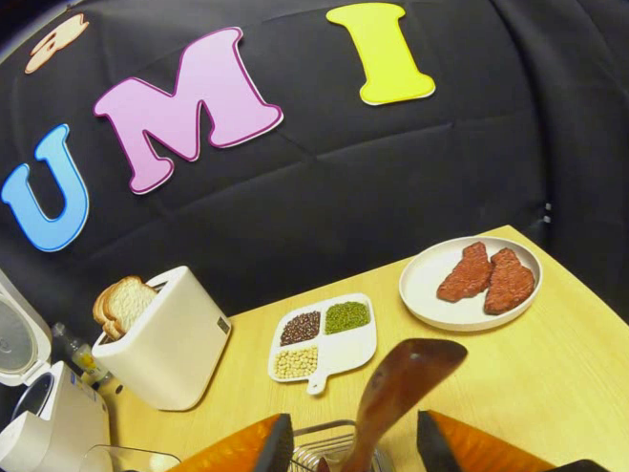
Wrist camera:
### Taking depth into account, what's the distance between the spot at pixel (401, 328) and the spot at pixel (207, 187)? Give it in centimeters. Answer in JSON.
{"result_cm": 46.8}

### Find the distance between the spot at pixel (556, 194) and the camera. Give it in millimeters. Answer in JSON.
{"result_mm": 544}

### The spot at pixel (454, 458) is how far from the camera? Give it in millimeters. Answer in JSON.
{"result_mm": 76}

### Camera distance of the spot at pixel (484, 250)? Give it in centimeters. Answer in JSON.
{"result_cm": 38.4}

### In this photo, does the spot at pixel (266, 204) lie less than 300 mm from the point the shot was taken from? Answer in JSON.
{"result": false}

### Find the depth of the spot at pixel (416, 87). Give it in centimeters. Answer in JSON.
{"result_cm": 51.0}

